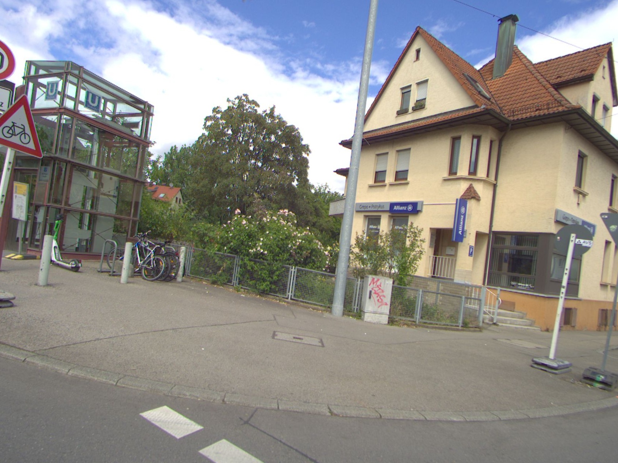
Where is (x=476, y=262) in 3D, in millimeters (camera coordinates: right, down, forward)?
(6901, 1241, 16197)

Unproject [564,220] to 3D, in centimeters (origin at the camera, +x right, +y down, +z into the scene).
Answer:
(922, -36, 1432)

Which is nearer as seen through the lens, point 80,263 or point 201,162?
point 80,263

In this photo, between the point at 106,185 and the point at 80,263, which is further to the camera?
the point at 106,185

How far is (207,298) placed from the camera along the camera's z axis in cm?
818

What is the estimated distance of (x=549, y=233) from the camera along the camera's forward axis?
14.2 meters

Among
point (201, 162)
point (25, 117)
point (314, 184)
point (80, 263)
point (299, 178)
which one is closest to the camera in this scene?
point (25, 117)

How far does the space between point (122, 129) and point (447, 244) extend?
13.6m

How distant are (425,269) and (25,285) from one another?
14.0 meters

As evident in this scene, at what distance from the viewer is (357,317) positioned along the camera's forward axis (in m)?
9.48

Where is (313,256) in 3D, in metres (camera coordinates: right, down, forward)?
(0.10, 0.69, 10.73)

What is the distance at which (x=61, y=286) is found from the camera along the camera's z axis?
262 inches

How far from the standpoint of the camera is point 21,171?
10.0 meters

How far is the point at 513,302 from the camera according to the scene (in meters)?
14.8

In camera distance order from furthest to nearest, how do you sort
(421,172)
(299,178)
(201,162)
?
(299,178)
(201,162)
(421,172)

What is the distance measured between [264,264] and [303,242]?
1.24m

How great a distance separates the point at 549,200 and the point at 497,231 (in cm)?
208

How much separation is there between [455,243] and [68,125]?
50.2 ft

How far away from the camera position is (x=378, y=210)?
18543 mm

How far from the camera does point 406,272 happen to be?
404 inches

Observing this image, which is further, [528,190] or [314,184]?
[314,184]

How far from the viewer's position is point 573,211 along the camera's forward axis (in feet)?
49.8

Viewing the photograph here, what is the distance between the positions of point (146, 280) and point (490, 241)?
43.1 ft
